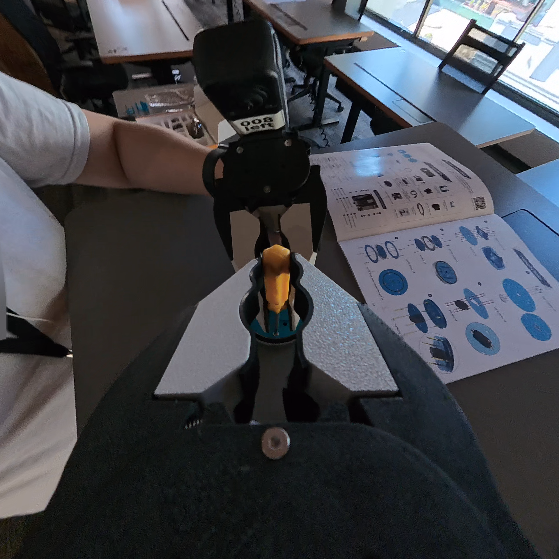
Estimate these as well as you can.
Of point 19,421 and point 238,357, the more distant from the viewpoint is point 19,421.
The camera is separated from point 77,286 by 28.8 cm.
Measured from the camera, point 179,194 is 37.3 cm away.
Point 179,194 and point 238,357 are 36.9 cm apart.
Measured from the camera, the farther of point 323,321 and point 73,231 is point 73,231.
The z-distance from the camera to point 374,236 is 35.5 cm.
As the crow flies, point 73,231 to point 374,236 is 43.3 cm.
